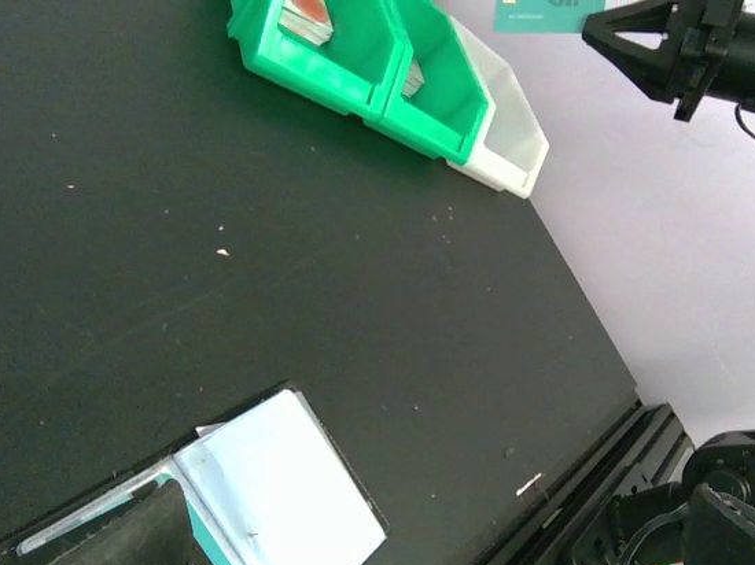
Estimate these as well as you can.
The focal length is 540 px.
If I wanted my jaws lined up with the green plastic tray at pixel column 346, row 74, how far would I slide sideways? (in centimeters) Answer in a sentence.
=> The side offset from the fingertips to the green plastic tray at pixel column 346, row 74 works out to 7.8 centimeters to the left.
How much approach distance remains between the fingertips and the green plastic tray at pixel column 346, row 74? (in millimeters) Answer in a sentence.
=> Along the tool axis, the green plastic tray at pixel column 346, row 74 sits beyond the tool tip by 410 millimeters.
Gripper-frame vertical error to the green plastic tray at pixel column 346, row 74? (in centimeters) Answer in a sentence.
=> The gripper's vertical error to the green plastic tray at pixel column 346, row 74, expressed in its own frame, is 7.3 centimeters up.
